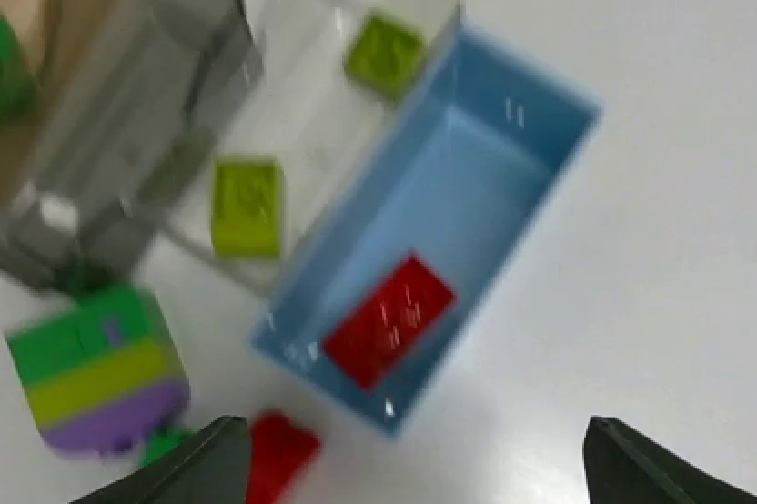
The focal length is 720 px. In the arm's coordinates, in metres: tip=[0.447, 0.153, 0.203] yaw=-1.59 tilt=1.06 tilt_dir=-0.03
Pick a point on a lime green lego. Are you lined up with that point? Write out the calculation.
Lime green lego: at (388, 51)
Spot straight below the gripper: (416, 457)
Gap right in the picture ≈ -0.012 m
Gap up in the picture ≈ 0.200 m
Picture right, in the arm's axes = (cos(yaw), sin(yaw)) = (cos(-1.59), sin(-1.59)) = (-0.019, -1.000)
Picture up, in the arm's axes = (-sin(yaw), cos(yaw)) = (1.000, -0.019)
Move = gap right · picture right + gap up · picture up = -0.012 · (-0.019, -1.000) + 0.200 · (1.000, -0.019) = (0.200, 0.008) m
New position = tip + move = (0.447, 0.153) + (0.200, 0.008) = (0.647, 0.161) m
Distance to move = √(0.200² + 0.008²) = 0.200 m
Lined up (within 0.02 m)? 0.200 ≥ 0.02, so no
